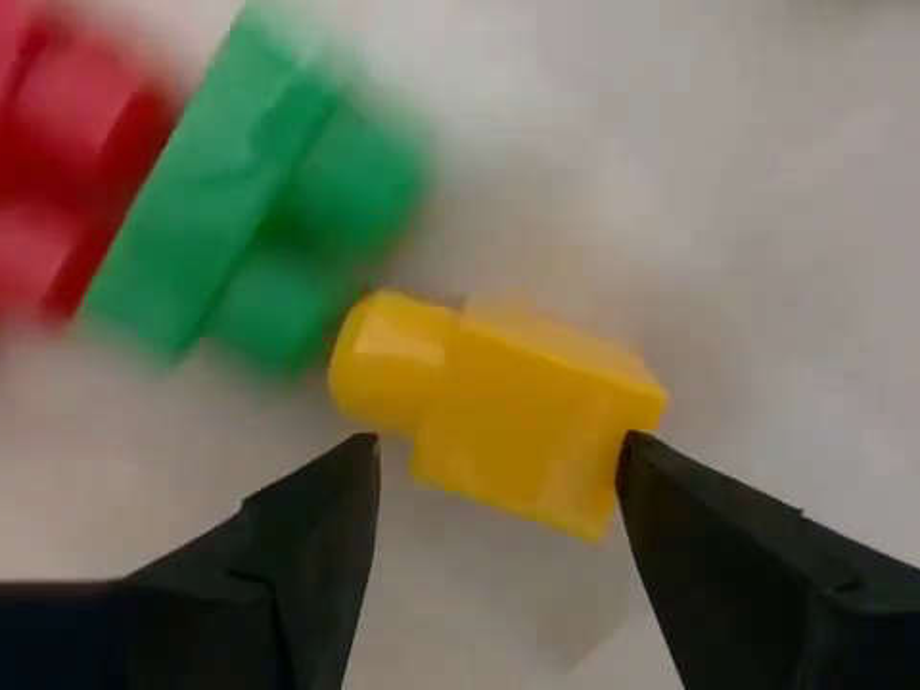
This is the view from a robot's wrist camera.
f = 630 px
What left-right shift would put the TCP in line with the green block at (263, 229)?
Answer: Should be 4.3 cm left.
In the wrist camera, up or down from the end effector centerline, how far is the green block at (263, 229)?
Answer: Moving 3.7 cm up aligns it.
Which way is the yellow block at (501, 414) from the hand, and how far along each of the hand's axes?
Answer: 0.2 cm left, 0.7 cm up and 0.1 cm forward in the hand's frame.
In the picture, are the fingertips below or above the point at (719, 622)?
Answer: The fingertips appear above the point at (719, 622) in the picture.
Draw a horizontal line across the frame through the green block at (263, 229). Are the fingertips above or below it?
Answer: In the frame, the fingertips are below the green block at (263, 229).
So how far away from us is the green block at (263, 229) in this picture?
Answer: 11.0 cm from the camera.
